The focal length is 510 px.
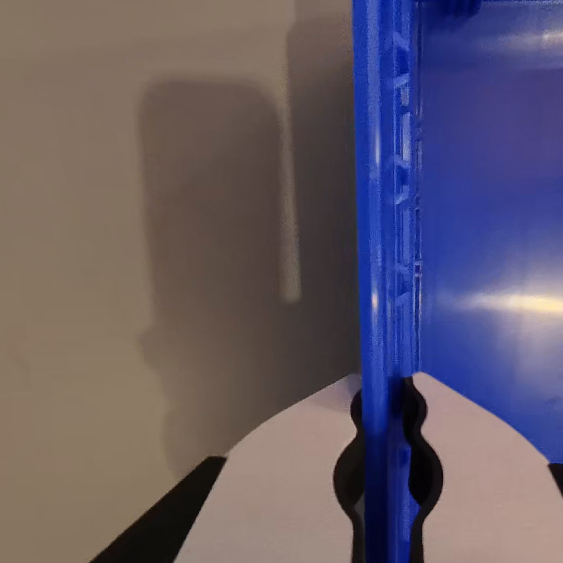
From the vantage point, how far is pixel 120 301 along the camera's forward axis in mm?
224

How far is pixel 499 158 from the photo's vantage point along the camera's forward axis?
0.615 ft

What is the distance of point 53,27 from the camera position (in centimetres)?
22.1

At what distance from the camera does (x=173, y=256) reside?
0.715ft

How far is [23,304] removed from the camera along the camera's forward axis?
0.233 m

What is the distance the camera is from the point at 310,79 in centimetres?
20.2

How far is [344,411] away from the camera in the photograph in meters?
0.106

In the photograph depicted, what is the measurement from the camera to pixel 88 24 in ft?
0.716
